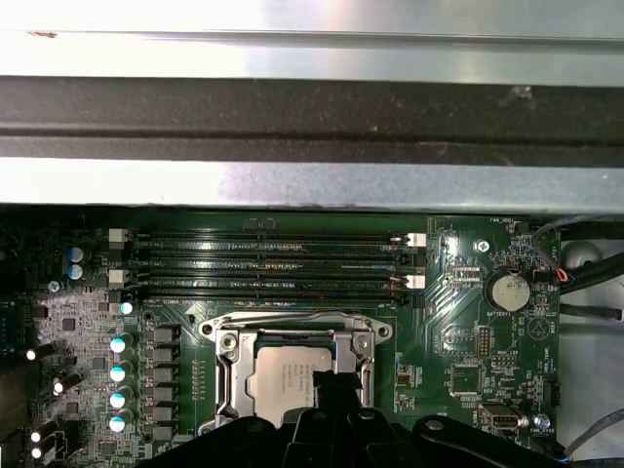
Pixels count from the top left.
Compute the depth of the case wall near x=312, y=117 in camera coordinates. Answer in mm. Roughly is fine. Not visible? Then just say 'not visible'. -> 56
